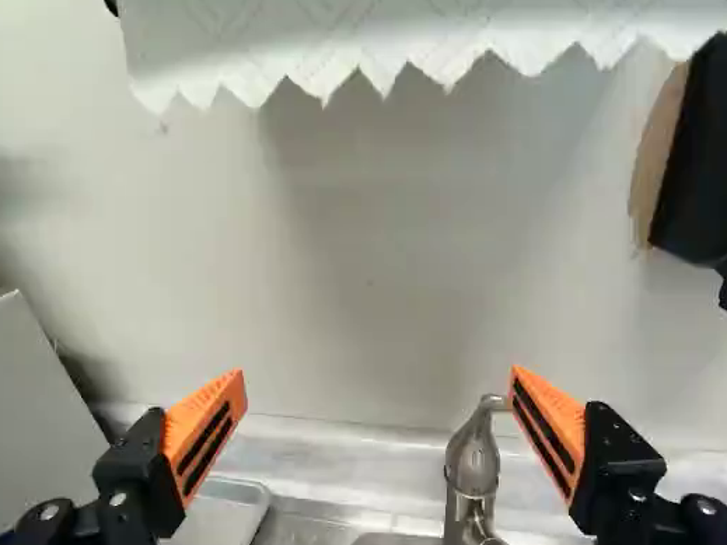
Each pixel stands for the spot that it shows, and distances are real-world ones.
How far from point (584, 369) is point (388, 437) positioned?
0.24 metres

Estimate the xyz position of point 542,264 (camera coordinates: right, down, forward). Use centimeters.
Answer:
(16.7, -0.7, 30.9)

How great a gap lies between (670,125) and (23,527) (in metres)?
0.41

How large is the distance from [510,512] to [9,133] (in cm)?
73.0

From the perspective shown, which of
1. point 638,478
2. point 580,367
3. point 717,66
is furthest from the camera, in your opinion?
point 580,367

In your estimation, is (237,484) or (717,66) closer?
(717,66)

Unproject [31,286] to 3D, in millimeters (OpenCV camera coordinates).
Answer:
(-453, 20, 464)

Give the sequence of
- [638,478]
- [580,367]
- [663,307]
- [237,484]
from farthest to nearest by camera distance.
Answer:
[237,484], [580,367], [663,307], [638,478]

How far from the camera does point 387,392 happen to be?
405 mm

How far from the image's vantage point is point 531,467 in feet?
1.21

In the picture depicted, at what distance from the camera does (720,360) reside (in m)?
0.31

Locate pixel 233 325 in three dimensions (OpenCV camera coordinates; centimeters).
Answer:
(-16.1, 6.7, 41.6)

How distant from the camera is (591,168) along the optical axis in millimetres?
274

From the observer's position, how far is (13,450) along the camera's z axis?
13.78 inches

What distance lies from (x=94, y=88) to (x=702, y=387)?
677mm

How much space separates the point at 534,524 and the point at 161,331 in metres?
0.53

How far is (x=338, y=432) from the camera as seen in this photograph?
429mm

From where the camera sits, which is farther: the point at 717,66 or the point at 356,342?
the point at 356,342

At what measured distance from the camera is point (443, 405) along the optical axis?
39.4cm

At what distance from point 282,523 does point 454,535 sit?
23.8 cm

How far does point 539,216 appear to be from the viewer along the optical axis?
0.30 metres

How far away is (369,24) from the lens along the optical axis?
0.11 meters

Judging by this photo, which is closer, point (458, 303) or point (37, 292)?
point (458, 303)
